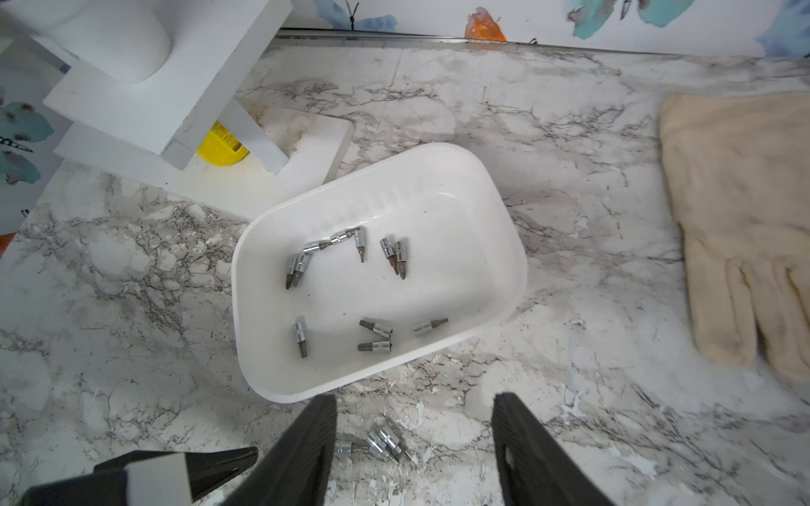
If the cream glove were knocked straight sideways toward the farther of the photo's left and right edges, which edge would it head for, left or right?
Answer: Left.
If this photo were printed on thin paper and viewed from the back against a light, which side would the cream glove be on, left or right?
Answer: Left.
